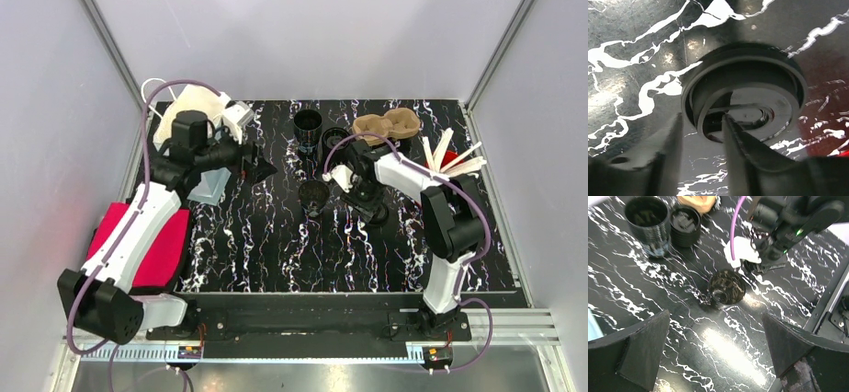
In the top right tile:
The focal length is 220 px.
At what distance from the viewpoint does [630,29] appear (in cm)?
12.2

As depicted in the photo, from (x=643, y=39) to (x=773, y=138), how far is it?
0.11m

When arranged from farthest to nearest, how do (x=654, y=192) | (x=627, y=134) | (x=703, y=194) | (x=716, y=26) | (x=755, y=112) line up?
(x=703, y=194)
(x=627, y=134)
(x=755, y=112)
(x=716, y=26)
(x=654, y=192)

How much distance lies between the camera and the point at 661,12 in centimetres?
11.7

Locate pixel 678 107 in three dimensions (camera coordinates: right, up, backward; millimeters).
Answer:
(-31, -7, -171)

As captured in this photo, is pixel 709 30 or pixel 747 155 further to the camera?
pixel 709 30

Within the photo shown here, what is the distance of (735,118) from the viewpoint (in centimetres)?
15.3

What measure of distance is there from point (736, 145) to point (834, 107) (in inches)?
4.73

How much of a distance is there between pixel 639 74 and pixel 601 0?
0.167ft

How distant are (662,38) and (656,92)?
4.6cm

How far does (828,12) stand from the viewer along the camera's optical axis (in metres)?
0.12

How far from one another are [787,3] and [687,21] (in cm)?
5.4

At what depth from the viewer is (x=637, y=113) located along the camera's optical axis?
175 millimetres

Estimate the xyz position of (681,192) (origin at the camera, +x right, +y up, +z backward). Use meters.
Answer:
(-0.047, -0.121, -0.289)

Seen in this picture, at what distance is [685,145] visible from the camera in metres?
0.21

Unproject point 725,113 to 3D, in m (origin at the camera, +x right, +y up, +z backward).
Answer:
(0.004, -0.010, -0.149)

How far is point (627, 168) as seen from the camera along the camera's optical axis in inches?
2.40

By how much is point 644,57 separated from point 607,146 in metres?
0.12

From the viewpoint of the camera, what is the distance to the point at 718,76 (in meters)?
0.14

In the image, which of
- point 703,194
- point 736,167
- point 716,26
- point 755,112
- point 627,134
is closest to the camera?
point 736,167

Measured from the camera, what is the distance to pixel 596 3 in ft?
0.36

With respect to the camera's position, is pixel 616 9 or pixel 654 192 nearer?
pixel 654 192
